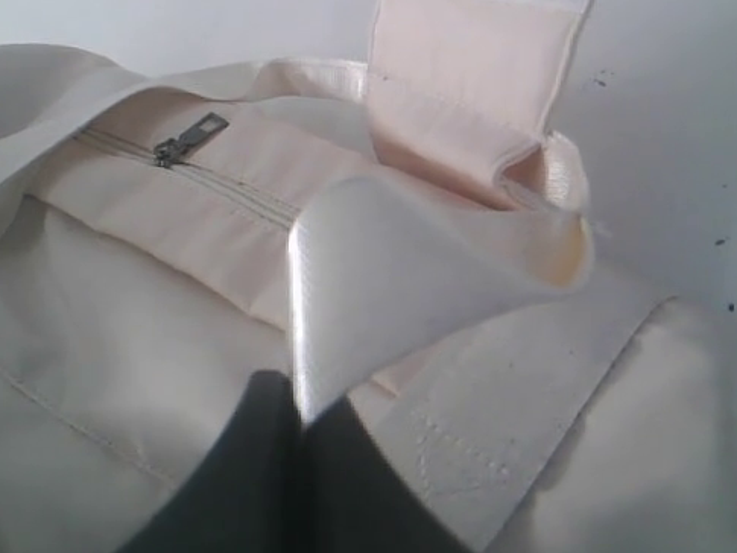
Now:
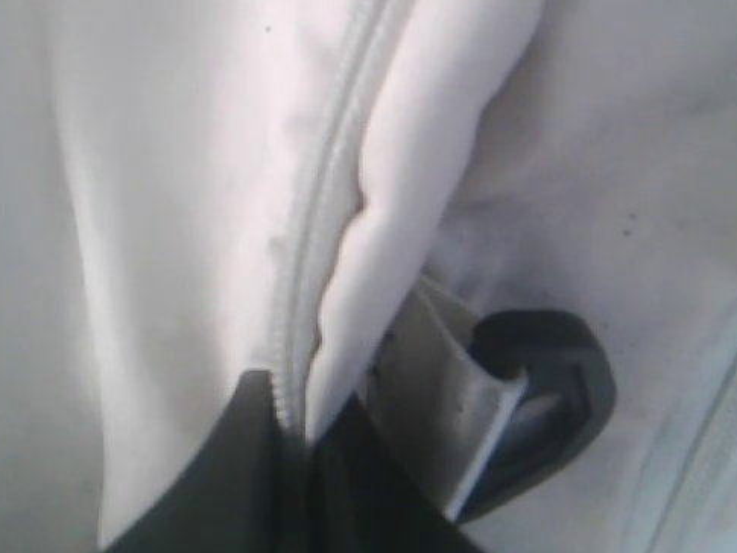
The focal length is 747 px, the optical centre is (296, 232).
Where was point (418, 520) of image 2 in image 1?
on the gripper
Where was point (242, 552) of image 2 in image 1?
on the gripper
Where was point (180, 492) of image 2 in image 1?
on the gripper
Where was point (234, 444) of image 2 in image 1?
on the gripper
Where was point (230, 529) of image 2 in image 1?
on the gripper
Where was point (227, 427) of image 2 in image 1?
on the gripper
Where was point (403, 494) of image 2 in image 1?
on the gripper
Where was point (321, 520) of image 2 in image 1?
on the gripper
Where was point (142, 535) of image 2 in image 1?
on the gripper
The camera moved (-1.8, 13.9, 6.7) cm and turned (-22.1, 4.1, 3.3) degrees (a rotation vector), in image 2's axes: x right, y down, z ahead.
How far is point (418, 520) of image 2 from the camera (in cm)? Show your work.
In image 1: it moves with the camera, so can't triangulate
Depth by eye: about 7.8 cm
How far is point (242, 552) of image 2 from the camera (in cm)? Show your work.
In image 1: it moves with the camera, so can't triangulate
Depth by eye: about 7.1 cm
